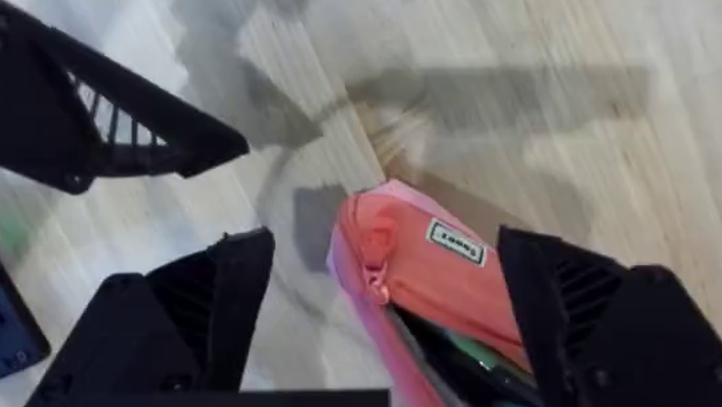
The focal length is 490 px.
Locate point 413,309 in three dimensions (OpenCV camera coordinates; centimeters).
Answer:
(2.5, 5.1, 23.1)

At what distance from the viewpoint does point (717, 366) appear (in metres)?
0.10

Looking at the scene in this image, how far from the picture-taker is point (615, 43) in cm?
28.4

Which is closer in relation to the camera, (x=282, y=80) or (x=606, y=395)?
(x=606, y=395)

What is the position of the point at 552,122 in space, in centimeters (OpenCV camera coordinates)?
(11.8, -5.0, 29.7)

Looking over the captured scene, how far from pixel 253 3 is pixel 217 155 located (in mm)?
152

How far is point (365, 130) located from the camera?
31.5cm

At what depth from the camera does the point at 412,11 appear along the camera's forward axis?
0.976 ft

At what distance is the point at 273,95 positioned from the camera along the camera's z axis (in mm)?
320

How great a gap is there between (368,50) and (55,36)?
183 millimetres

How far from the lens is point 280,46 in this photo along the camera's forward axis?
1.028 ft

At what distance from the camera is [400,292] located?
23.3 cm

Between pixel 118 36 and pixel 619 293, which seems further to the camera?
pixel 118 36

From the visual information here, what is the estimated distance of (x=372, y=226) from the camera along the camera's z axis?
263 mm

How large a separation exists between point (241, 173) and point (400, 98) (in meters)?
0.12

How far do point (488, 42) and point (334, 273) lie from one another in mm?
174

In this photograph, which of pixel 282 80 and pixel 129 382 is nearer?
pixel 129 382
